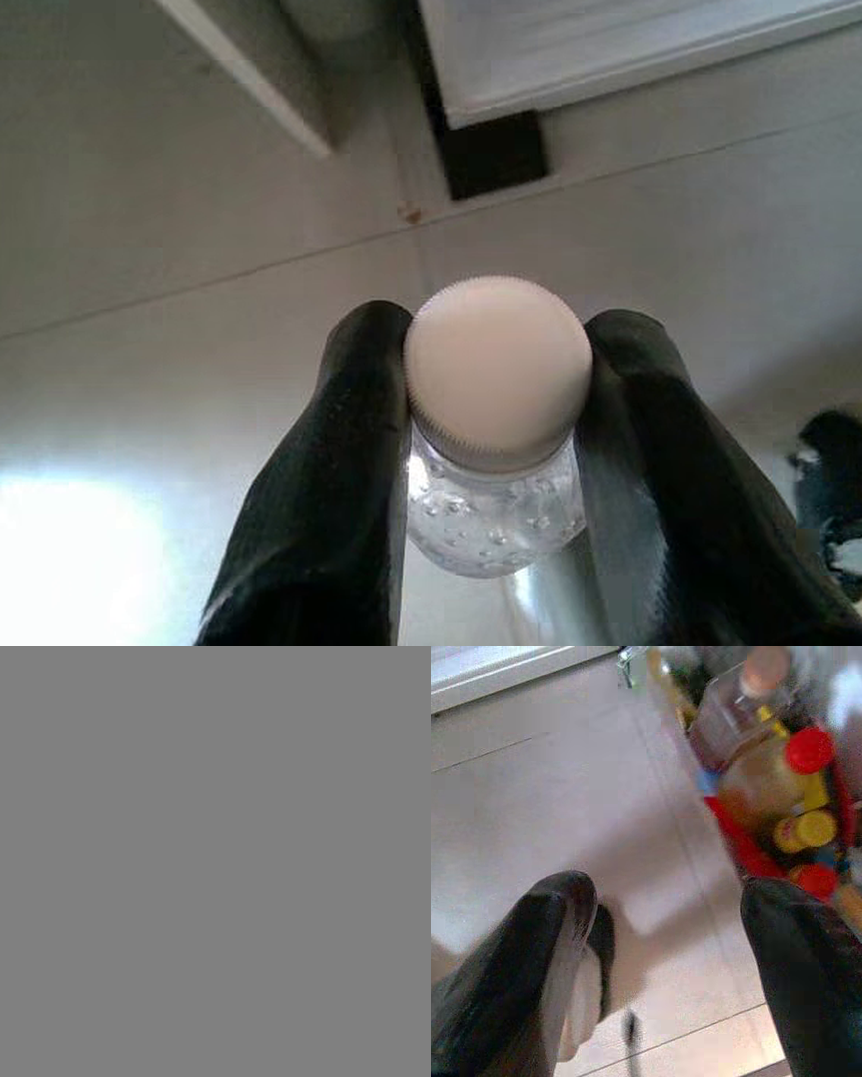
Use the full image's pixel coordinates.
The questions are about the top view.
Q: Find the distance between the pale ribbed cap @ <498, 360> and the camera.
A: It's roughly 8.6 cm from the lens.
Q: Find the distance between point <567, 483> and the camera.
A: It's roughly 10.4 cm from the lens.
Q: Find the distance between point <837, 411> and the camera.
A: It's roughly 64.3 cm from the lens.
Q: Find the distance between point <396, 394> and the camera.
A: It's roughly 7.9 cm from the lens.
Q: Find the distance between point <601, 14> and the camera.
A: It's roughly 58.8 cm from the lens.
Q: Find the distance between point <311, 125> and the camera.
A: It's roughly 61.3 cm from the lens.
